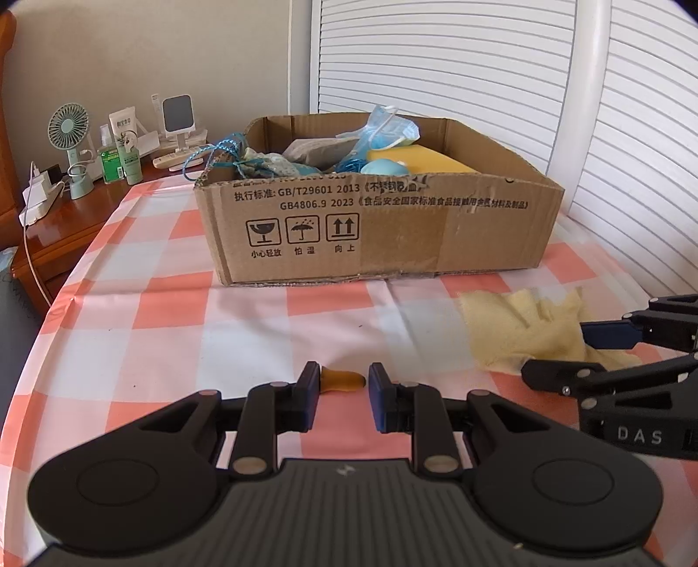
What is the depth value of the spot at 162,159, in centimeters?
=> 54.4cm.
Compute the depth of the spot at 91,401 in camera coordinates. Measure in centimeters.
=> 14.1cm.
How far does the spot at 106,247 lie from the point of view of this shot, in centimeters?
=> 24.9cm.
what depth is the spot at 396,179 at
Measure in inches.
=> 7.1in.
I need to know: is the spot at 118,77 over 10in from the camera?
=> Yes.
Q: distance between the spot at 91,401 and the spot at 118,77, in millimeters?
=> 840mm.
